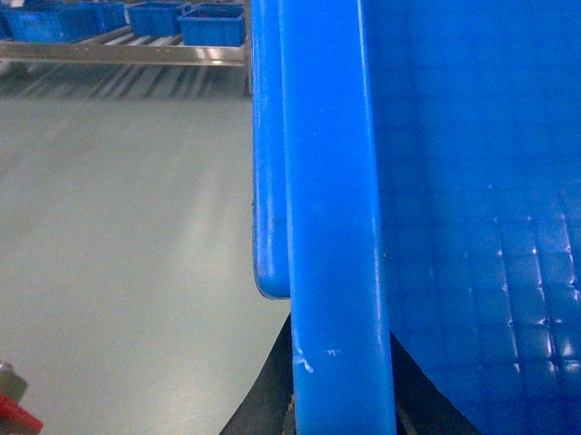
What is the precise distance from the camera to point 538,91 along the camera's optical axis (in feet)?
0.776

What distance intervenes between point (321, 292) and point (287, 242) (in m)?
0.011

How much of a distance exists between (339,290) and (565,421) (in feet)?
0.724

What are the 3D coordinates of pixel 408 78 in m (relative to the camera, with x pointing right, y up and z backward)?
(0.076, 0.090, -0.235)

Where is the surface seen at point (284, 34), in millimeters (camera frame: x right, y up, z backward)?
(-1, 35, -71)

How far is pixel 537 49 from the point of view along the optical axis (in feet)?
0.791

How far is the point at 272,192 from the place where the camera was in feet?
0.240

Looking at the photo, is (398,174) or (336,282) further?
(398,174)

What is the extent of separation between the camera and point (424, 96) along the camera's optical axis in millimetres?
231

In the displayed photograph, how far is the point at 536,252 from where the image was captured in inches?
8.44

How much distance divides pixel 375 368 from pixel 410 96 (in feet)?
0.688

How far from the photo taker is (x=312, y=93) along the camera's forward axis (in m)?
0.068

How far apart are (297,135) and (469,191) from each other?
0.615 ft

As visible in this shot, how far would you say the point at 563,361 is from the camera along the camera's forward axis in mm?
205

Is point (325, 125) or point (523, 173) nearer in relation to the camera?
point (325, 125)

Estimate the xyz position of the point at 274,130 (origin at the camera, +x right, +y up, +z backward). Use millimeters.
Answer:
(-3, 18, -78)

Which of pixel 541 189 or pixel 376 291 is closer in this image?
pixel 376 291

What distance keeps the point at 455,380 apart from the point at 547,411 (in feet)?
0.173

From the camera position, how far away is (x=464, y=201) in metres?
0.219

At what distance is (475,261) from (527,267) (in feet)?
0.104

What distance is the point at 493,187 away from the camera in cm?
22.2
